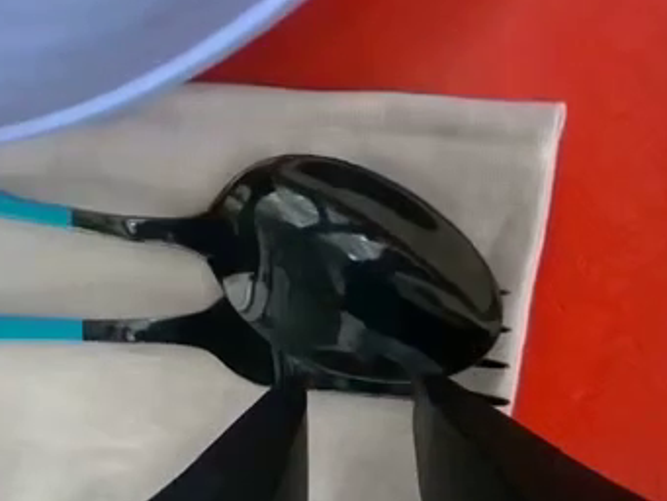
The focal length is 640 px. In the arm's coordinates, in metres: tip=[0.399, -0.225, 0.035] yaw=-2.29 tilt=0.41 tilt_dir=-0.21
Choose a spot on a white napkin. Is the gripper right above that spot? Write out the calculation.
White napkin: at (51, 437)
Where the gripper would land: (365, 386)
Gap right in the picture: about -0.076 m
Gap up in the picture: about -0.017 m
Picture right, in the arm's axes = (cos(yaw), sin(yaw)) = (cos(-2.29), sin(-2.29)) = (-0.659, -0.752)
Picture up, in the arm's axes = (-sin(yaw), cos(yaw)) = (0.752, -0.659)
Move = gap right * picture right + gap up * picture up = -0.076 * (-0.659, -0.752) + (-0.017) * (0.752, -0.659) = (0.037, 0.068) m
New position = tip + move = (0.399, -0.225) + (0.037, 0.068) = (0.436, -0.157) m
Length of the move = sqrt(0.037^2 + 0.068^2) = 0.077 m
Lined up (within 0.02 m)? 0.077 >= 0.02, so no
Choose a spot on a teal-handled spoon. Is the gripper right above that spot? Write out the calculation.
Teal-handled spoon: at (364, 261)
Where the gripper would land: (365, 386)
Gap right in the picture: about 0.001 m
Gap up in the picture: about 0.023 m
Picture right, in the arm's axes = (cos(yaw), sin(yaw)) = (cos(-2.29), sin(-2.29)) = (-0.659, -0.752)
Picture up, in the arm's axes = (-sin(yaw), cos(yaw)) = (0.752, -0.659)
Move = gap right * picture right + gap up * picture up = 0.001 * (-0.659, -0.752) + 0.023 * (0.752, -0.659) = (0.017, -0.016) m
New position = tip + move = (0.399, -0.225) + (0.017, -0.016) = (0.416, -0.241) m
Length of the move = sqrt(0.017^2 + (-0.016)^2) = 0.023 m
Lined up (within 0.02 m)? 0.023 >= 0.02, so no
